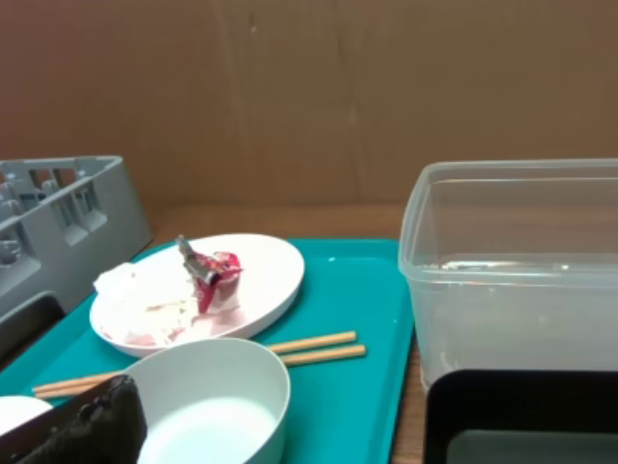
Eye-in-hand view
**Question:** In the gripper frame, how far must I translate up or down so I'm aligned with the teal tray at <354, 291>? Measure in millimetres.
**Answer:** In gripper coordinates, the vertical correction needed to align with the teal tray at <354, 291> is 181 mm down.

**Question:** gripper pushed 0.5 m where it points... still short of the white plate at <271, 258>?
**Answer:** No.

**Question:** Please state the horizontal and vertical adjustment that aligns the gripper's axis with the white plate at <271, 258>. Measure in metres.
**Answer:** Move the gripper 0.112 m to the left and 0.171 m down.

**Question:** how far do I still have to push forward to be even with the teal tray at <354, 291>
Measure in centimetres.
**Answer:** 32.1 cm from the fingertips.

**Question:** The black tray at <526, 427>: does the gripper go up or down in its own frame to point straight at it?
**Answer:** To aim directly at the black tray at <526, 427>, the end effector must shift, in its own frame, down.

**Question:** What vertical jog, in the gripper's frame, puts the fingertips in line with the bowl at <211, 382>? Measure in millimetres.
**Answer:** The up/down offset of the bowl at <211, 382> from the tool axis, in the gripper frame, is 171 mm down.

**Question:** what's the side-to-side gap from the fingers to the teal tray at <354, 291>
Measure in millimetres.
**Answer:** Close to 29 mm to the left.

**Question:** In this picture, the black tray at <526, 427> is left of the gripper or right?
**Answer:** Right, no doubt.

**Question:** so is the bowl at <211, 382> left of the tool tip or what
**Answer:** Yes.

